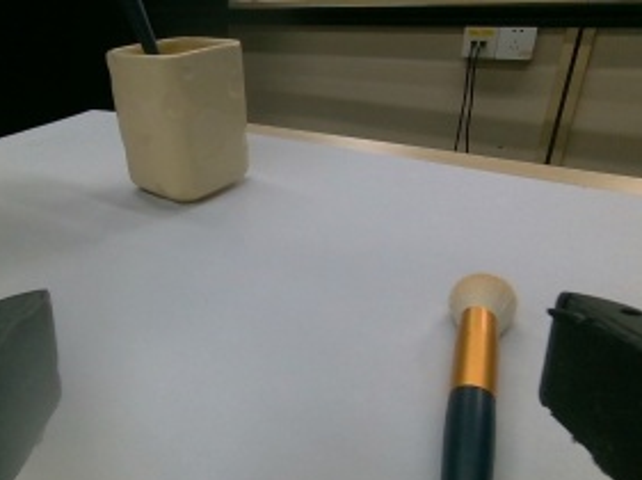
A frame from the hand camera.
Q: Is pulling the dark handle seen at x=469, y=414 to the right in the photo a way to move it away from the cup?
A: Yes.
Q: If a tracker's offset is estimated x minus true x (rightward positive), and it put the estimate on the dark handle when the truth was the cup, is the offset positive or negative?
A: Positive.
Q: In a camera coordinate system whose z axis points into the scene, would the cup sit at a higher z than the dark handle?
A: Yes.
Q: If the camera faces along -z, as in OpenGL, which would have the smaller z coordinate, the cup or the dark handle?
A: The cup.
